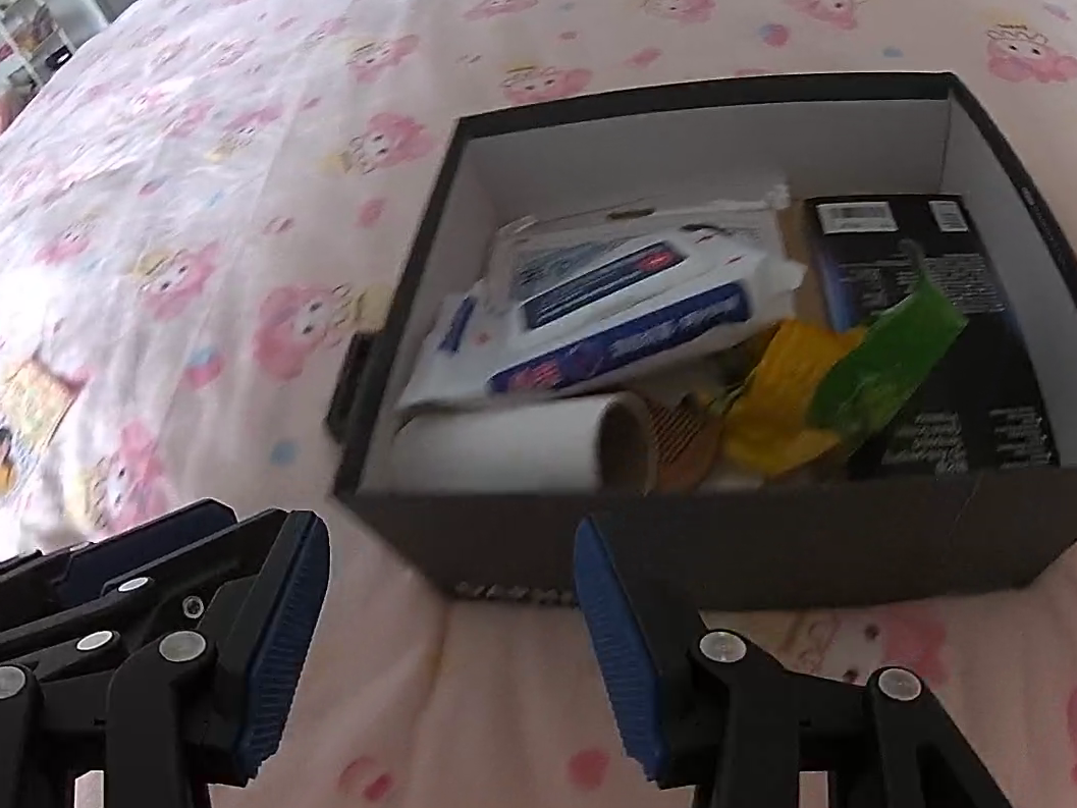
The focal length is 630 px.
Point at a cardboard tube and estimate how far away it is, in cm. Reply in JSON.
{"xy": [596, 445], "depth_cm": 20.7}
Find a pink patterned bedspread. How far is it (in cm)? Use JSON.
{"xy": [143, 293], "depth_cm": 48.5}
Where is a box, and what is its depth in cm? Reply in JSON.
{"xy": [896, 537], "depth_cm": 15.9}
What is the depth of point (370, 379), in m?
0.242
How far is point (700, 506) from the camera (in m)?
0.166
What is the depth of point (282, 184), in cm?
51.8
